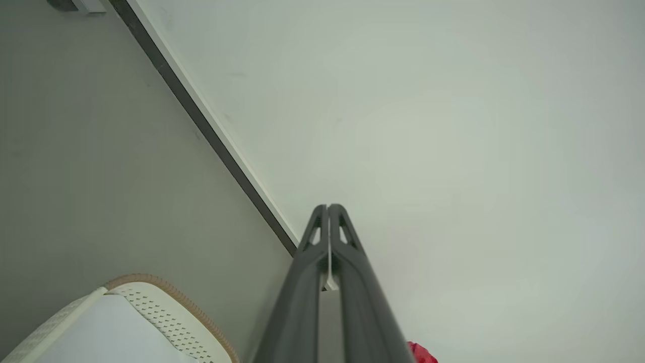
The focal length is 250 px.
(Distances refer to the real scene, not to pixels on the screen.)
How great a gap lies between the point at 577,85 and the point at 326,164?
61.2cm

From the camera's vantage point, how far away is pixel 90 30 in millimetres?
492

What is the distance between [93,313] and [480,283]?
108.4 cm

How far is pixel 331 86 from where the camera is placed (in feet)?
1.953

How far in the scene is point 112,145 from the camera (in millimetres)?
482

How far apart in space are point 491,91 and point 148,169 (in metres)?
0.796

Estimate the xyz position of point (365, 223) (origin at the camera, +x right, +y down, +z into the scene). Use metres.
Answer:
(0.142, 0.101, 0.817)

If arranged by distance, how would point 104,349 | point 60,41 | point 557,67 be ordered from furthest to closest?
point 557,67 → point 60,41 → point 104,349

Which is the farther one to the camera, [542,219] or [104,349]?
[542,219]

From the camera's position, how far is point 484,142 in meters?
0.619

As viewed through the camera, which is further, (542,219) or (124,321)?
(542,219)

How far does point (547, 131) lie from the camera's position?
0.581m

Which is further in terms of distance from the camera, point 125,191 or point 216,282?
point 216,282

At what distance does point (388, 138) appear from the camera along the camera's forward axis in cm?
64.8

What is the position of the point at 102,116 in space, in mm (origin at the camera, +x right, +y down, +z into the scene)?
(-441, -153, 476)

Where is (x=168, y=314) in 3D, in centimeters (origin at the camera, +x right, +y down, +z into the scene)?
(-25.5, 20.2, 39.8)

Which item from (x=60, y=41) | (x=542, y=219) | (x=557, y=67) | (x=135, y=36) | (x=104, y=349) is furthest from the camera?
(x=542, y=219)

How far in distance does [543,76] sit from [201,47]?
0.791m

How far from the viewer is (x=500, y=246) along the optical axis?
79.0 cm

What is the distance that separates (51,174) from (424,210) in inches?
33.49

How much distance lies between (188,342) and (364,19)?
713 millimetres

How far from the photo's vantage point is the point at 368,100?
1.974ft

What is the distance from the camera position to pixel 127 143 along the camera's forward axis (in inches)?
20.14
